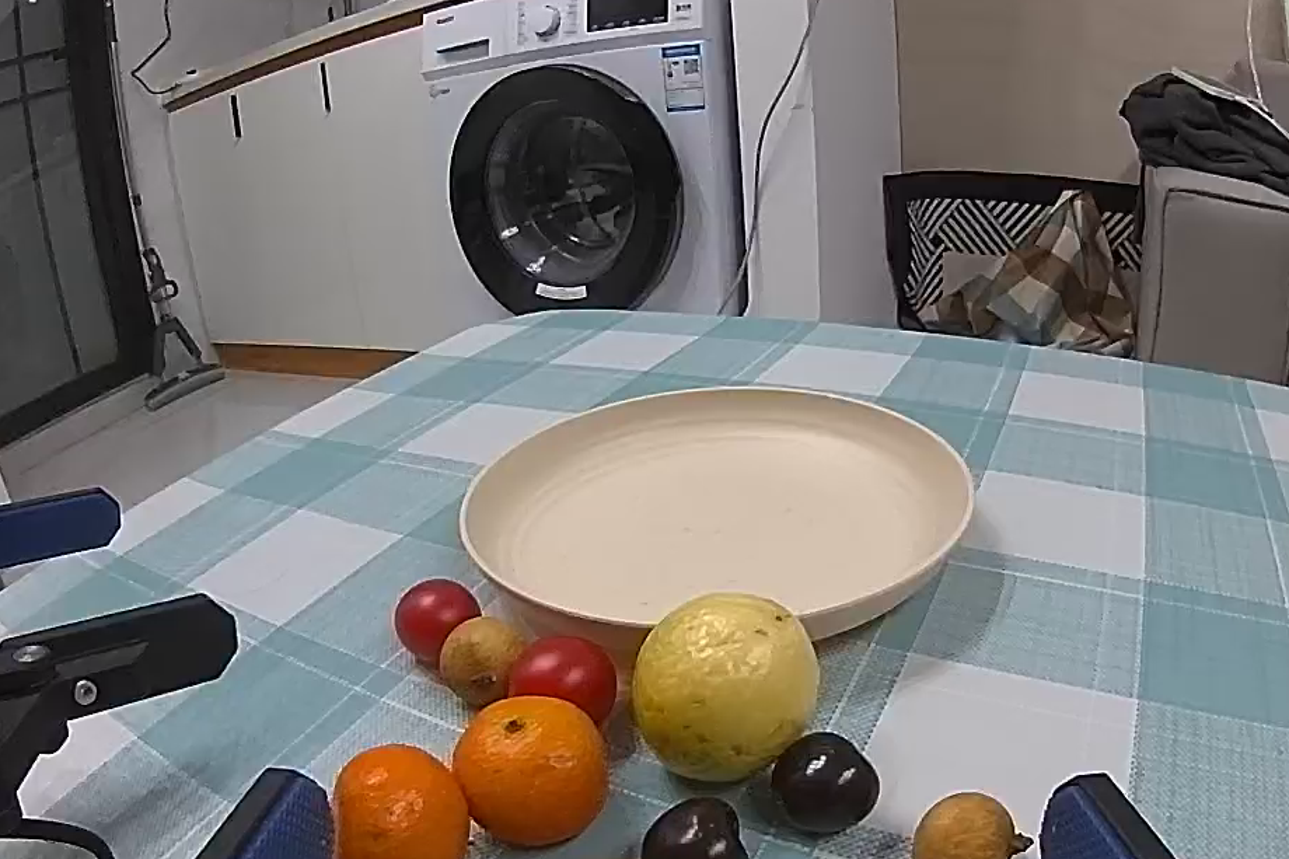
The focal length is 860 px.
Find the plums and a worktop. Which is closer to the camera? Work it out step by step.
Plums: pixel (824, 784), depth: about 21.1 cm
Worktop: pixel (1209, 699), depth: about 24.7 cm
Comparison: 21.1 < 24.7
Closer to the camera: plums
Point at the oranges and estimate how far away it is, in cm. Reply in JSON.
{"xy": [530, 770], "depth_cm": 20.7}
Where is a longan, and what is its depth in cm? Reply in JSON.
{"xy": [964, 847], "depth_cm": 18.4}
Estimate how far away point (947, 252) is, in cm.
200.5
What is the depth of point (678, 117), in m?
1.59
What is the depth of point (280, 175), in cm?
220.0
